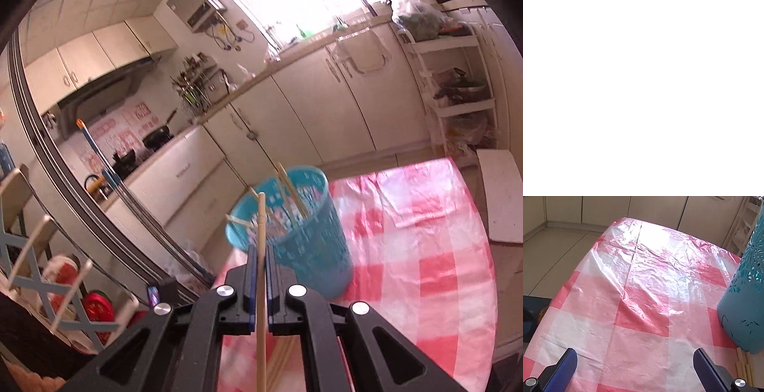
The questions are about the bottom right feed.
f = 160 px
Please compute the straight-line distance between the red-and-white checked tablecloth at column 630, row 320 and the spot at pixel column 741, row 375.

13.8 cm

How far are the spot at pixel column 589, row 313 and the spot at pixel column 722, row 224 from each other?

112.3 cm

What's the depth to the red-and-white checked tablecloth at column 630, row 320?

14.9 cm

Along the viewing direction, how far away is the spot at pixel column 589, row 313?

14.2 cm

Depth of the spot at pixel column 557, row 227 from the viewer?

113.6 cm

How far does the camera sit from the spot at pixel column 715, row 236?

100.8 cm

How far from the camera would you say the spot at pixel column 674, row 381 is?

11.5 cm

